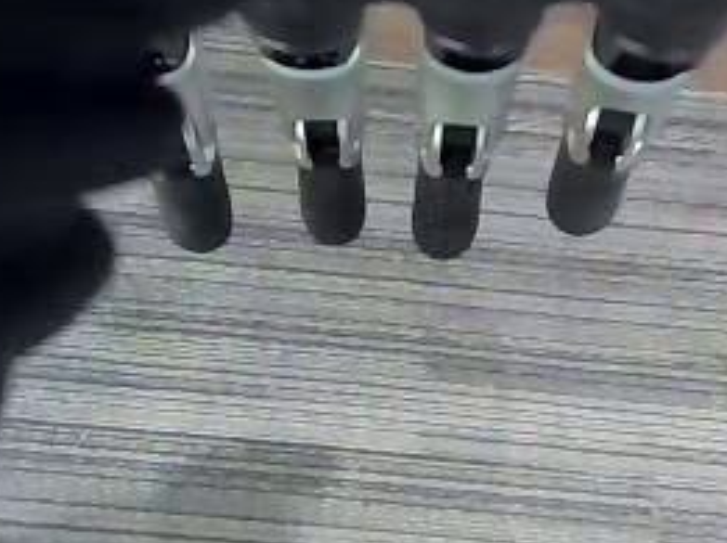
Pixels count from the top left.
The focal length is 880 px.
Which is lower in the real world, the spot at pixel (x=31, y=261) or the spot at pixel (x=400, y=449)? The spot at pixel (x=400, y=449)
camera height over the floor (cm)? 60.4 centimetres
